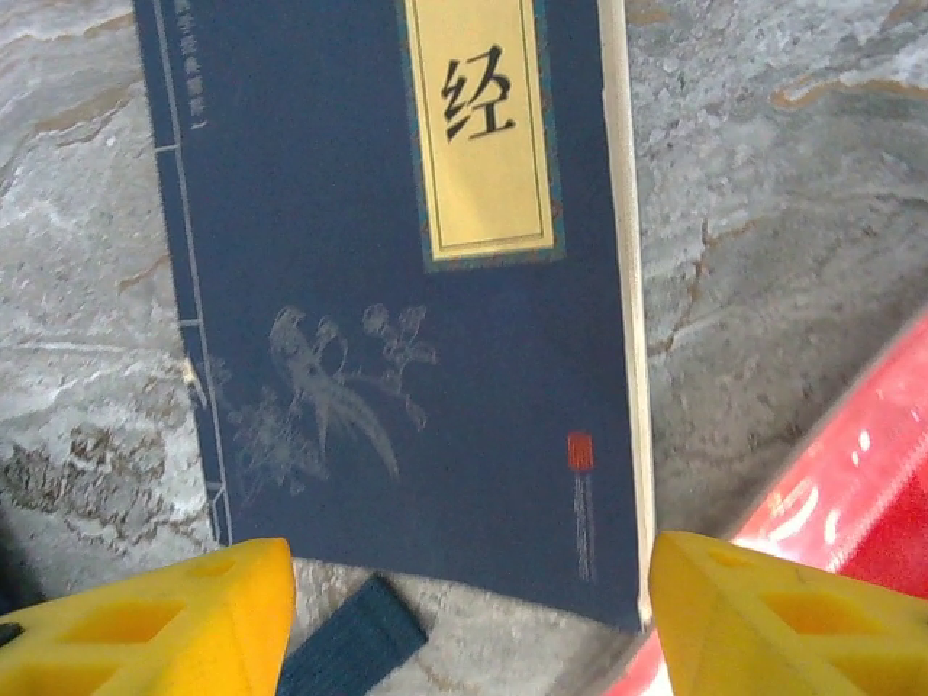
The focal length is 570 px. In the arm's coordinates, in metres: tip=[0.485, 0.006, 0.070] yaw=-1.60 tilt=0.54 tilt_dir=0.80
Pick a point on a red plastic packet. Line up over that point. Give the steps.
Red plastic packet: at (846, 514)
Spot straight below the gripper: (530, 499)
Offset right in the picture ~ 0.059 m
Offset up in the picture ~ 0.002 m
Picture right, in the arm's axes = (cos(yaw), sin(yaw)) = (cos(-1.60), sin(-1.60)) = (-0.029, -1.000)
Picture up, in the arm's axes = (-sin(yaw), cos(yaw)) = (1.000, -0.029)
Move = offset right * picture right + offset up * picture up = 0.059 * (-0.029, -1.000) + 0.002 * (1.000, -0.029) = (0.000, -0.059) m
New position = tip + move = (0.485, 0.006) + (0.000, -0.059) = (0.485, -0.053) m
Distance to move = sqrt(0.000**2 + (-0.059)**2) = 0.059 m
Lined up before moving (within 0.02 m)? 0.059 >= 0.02, so no
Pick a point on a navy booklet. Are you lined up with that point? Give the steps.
Navy booklet: at (400, 206)
Spot straight below the gripper: (530, 499)
Offset right in the picture ~ -0.030 m
Offset up in the picture ~ 0.064 m
Picture right, in the arm's axes = (cos(yaw), sin(yaw)) = (cos(-1.60), sin(-1.60)) = (-0.029, -1.000)
Picture up, in the arm's axes = (-sin(yaw), cos(yaw)) = (1.000, -0.029)
Move = offset right * picture right + offset up * picture up = -0.030 * (-0.029, -1.000) + 0.064 * (1.000, -0.029) = (0.065, 0.028) m
New position = tip + move = (0.485, 0.006) + (0.065, 0.028) = (0.550, 0.034) m
Distance to move = sqrt(0.065**2 + 0.028**2) = 0.071 m
Lined up (within 0.02 m)? 0.071 >= 0.02, so no
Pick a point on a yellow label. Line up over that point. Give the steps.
Yellow label: at (471, 47)
Spot straight below the gripper: (530, 499)
Offset right in the picture ~ -0.009 m
Offset up in the picture ~ 0.093 m
Picture right, in the arm's axes = (cos(yaw), sin(yaw)) = (cos(-1.60), sin(-1.60)) = (-0.029, -1.000)
Picture up, in the arm's axes = (-sin(yaw), cos(yaw)) = (1.000, -0.029)
Move = offset right * picture right + offset up * picture up = -0.009 * (-0.029, -1.000) + 0.093 * (1.000, -0.029) = (0.093, 0.006) m
New position = tip + move = (0.485, 0.006) + (0.093, 0.006) = (0.578, 0.012) m
Distance to move = sqrt(0.093**2 + 0.006**2) = 0.093 m
Lined up before moving (within 0.02 m)? 0.093 >= 0.02, so no
